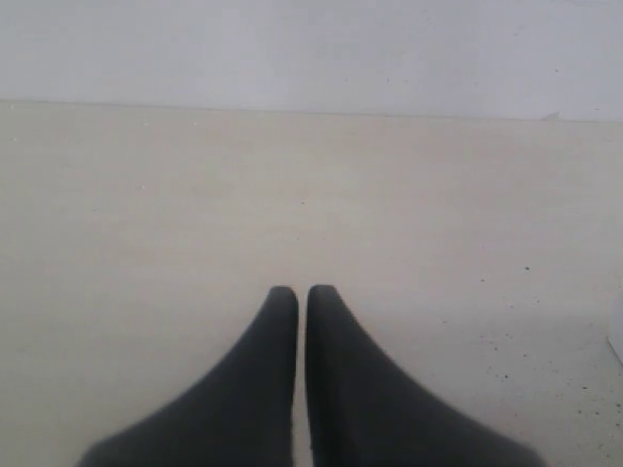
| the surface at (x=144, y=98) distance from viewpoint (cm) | 65.2 |
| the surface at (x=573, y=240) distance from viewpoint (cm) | 41.1 |
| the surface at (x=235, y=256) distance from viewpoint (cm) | 39.5 |
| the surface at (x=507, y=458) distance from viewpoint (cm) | 5.6 |
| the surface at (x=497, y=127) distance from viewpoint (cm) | 59.7 |
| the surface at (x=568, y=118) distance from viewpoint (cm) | 62.4 |
